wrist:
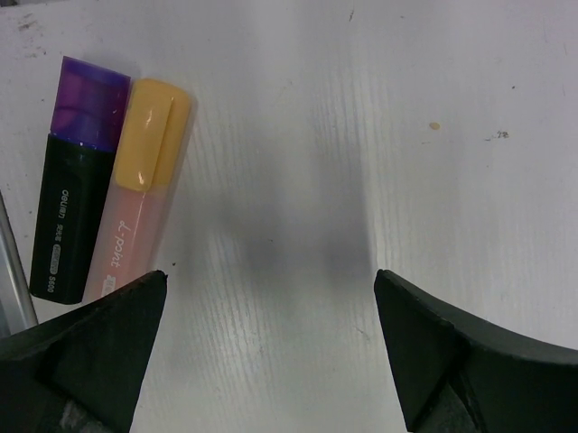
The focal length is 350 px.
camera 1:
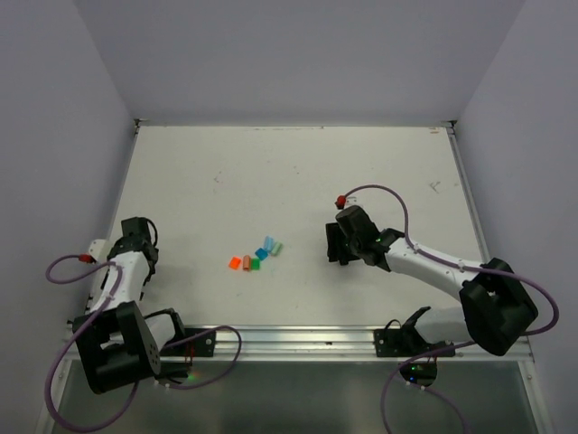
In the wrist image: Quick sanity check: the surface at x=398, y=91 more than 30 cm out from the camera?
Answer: nope
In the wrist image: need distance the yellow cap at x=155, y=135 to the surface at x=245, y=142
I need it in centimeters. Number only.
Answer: 3.8
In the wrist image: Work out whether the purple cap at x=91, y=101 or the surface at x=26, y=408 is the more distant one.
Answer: purple cap at x=91, y=101
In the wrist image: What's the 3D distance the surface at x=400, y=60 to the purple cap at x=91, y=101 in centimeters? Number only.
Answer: 12.9
